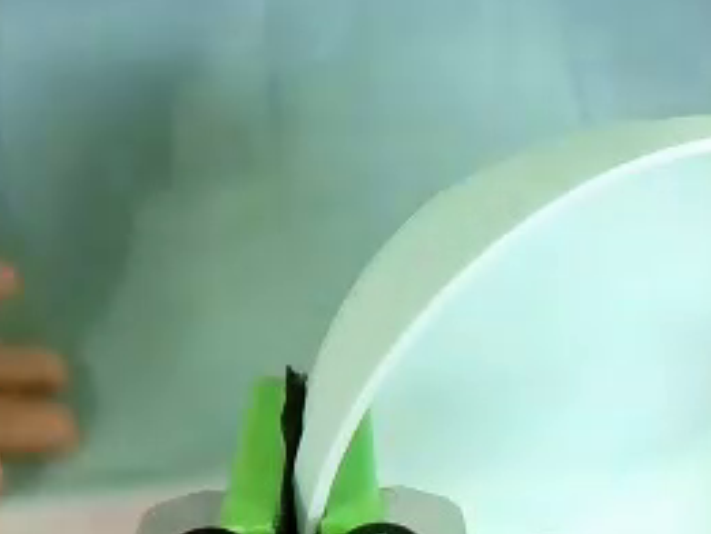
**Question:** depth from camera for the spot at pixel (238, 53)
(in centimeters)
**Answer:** ~36.5 centimeters

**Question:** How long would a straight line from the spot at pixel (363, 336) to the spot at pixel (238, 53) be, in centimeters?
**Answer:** ~25.2 centimeters

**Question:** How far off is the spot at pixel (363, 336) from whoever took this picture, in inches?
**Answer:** ~5.2 inches

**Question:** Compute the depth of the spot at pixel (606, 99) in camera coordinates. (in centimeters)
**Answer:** ~37.6 centimeters

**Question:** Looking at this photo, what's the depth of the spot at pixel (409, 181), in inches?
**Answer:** ~14.5 inches

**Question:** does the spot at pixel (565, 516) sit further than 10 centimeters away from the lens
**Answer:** yes

